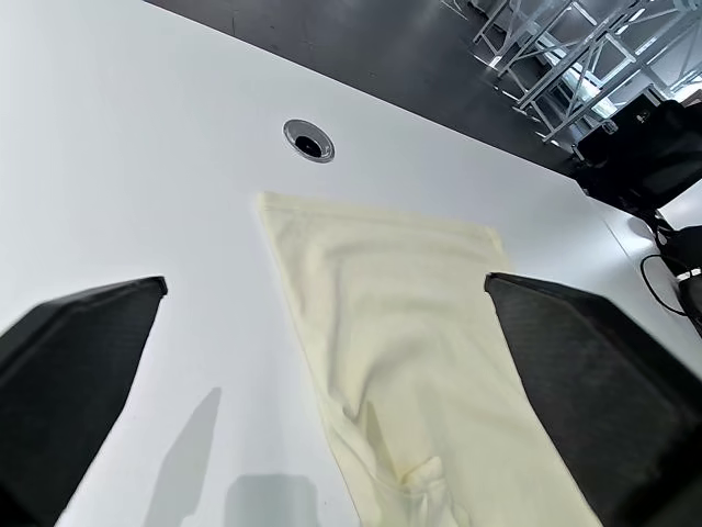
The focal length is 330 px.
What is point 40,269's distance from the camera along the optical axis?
192 millimetres

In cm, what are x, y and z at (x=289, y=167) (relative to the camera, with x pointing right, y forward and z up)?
(-6.1, 33.5, 11.1)

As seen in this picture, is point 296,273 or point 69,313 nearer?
point 69,313

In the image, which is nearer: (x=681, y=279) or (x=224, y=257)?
(x=224, y=257)

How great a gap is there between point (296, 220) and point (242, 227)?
51mm

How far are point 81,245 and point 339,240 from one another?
0.192 m

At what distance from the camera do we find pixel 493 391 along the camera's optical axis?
1.018 feet

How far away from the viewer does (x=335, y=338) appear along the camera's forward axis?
0.845ft

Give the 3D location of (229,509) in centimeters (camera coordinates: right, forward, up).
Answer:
(-6.3, 17.5, -12.3)

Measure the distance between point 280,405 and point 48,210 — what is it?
0.193m

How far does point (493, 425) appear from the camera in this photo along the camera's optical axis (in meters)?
0.288

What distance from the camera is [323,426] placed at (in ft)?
0.718

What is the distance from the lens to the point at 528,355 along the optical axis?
80 mm

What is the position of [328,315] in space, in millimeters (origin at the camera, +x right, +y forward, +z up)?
(-17, 267, -31)

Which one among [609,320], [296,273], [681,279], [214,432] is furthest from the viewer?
[681,279]

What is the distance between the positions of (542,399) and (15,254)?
0.267m

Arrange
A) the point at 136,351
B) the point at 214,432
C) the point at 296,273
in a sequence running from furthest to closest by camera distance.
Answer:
the point at 296,273, the point at 214,432, the point at 136,351

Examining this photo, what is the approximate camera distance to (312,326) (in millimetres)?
254

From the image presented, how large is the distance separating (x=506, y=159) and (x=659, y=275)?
0.479 meters

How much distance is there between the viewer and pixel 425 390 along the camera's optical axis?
0.896 ft

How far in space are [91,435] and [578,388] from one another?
98mm

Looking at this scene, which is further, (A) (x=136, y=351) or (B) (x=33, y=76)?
(B) (x=33, y=76)

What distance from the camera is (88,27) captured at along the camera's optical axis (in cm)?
30.2
